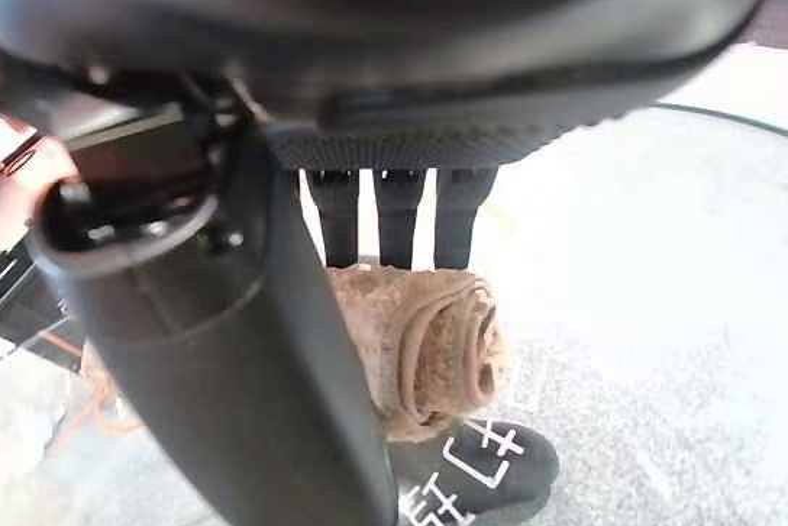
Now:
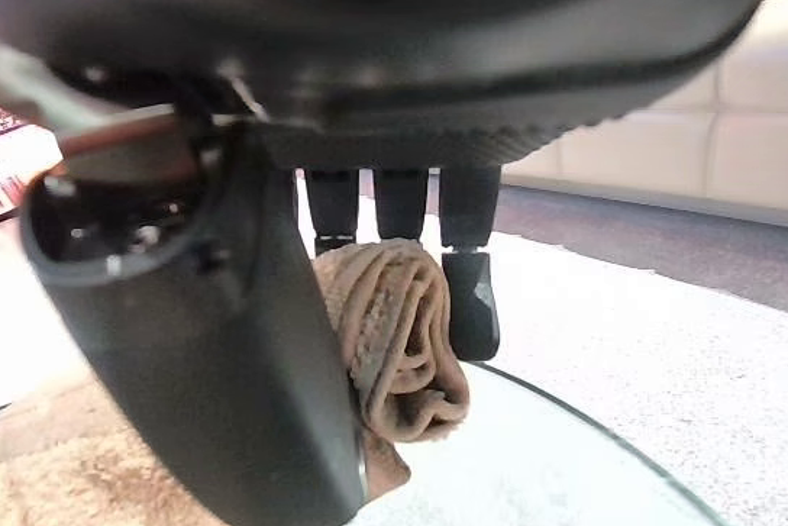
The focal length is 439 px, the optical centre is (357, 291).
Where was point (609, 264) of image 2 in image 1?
hidden
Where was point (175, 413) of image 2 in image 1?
on the gripper
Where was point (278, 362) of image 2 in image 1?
on the gripper
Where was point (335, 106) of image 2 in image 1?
on the gripper
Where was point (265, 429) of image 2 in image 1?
on the gripper
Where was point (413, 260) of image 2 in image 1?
moved
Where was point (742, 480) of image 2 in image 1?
out of view
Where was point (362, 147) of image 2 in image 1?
on the gripper
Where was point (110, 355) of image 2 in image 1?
on the gripper
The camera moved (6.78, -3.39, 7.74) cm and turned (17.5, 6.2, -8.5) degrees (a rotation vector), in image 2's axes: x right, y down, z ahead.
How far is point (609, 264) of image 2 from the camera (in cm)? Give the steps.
Same point in image 1: hidden, so can't triangulate
Estimated depth ≈ 76.7 cm
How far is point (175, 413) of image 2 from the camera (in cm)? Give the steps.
Same point in image 1: it moves with the camera, so can't triangulate
Estimated depth ≈ 6.8 cm
